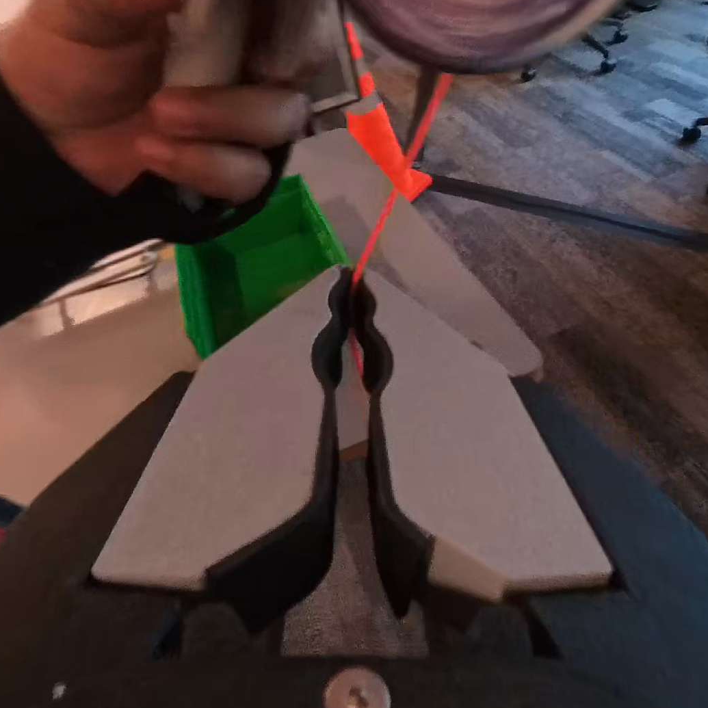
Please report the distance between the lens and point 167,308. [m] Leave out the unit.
0.85
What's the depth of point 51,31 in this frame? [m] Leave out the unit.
0.17
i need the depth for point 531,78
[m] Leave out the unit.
2.83
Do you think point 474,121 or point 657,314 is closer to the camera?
point 657,314
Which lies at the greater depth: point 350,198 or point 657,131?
point 657,131
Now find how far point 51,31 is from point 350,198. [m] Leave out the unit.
0.82
